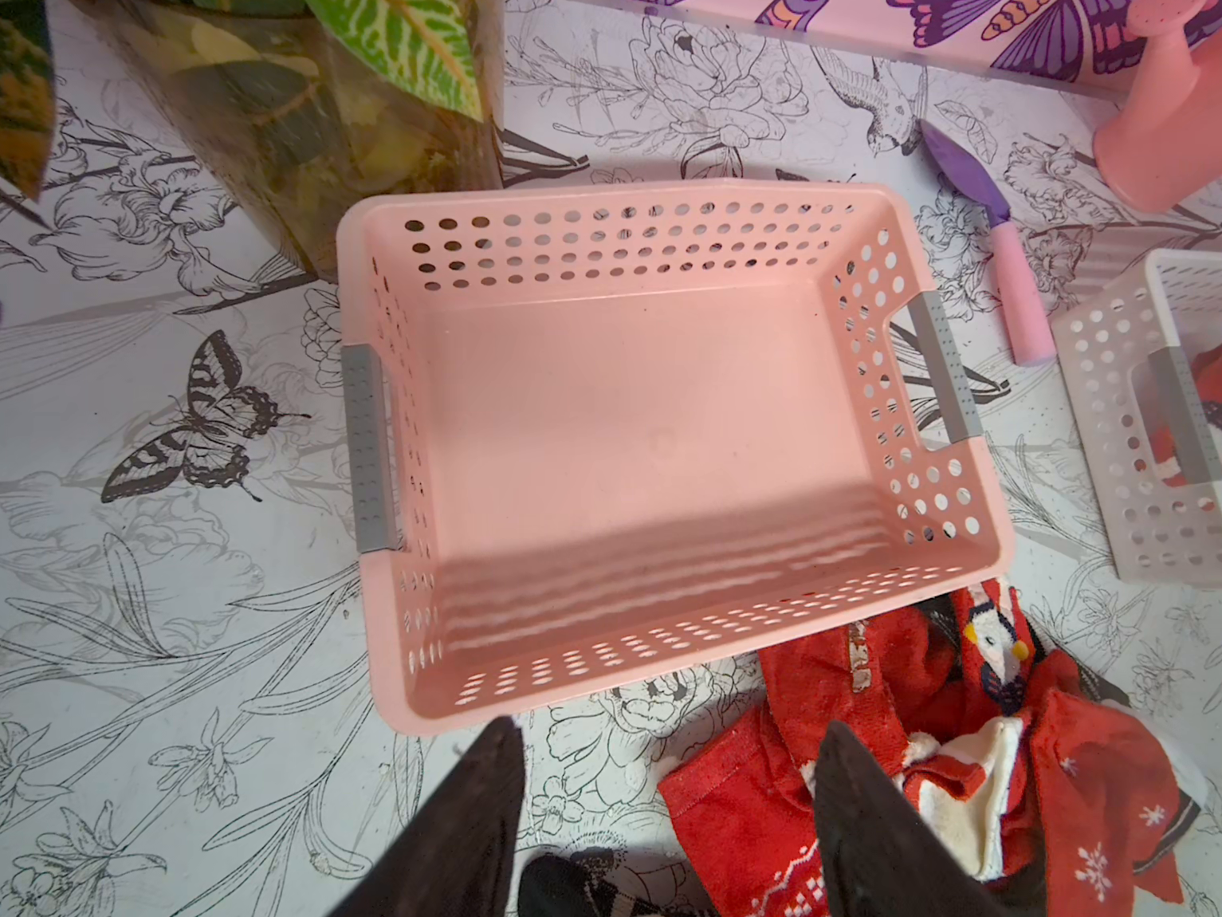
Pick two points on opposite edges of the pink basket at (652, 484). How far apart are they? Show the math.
Actual size ≈ 29.4 cm
Edge pixels: (352, 479), (947, 326)
Size in the image = √((947 − 352)² + (479 − 326)²) = 614 px
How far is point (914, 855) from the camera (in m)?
0.063
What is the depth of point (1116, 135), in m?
0.471
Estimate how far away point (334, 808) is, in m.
0.248
